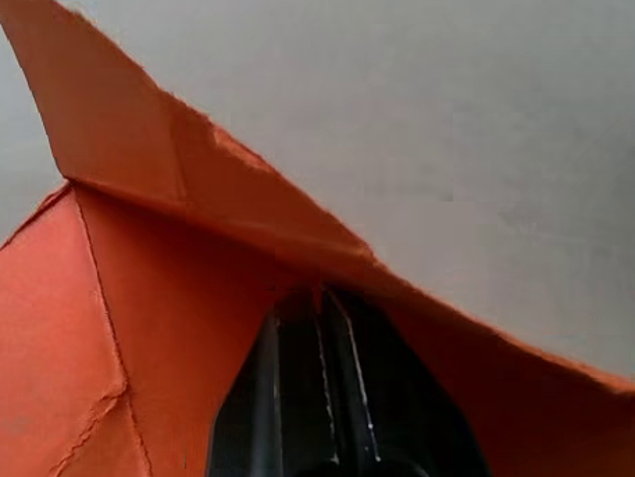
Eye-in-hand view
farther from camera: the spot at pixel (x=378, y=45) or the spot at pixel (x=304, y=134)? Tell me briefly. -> The spot at pixel (x=378, y=45) is deeper.
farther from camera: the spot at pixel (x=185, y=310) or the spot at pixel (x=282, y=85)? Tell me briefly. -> The spot at pixel (x=282, y=85) is deeper.
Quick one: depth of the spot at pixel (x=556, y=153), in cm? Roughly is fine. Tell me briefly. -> Around 16 centimeters.
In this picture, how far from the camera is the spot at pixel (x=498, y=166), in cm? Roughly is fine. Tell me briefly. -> I'd say 15 centimeters.
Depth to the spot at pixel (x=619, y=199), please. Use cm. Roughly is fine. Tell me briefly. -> 15 centimeters.
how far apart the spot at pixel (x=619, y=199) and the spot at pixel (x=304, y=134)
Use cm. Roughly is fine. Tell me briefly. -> It's about 8 centimeters.
